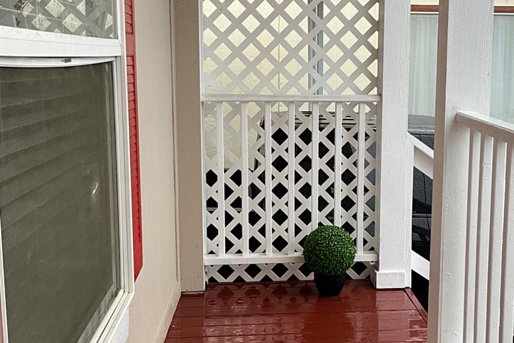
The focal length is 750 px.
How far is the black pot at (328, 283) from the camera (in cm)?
404.6
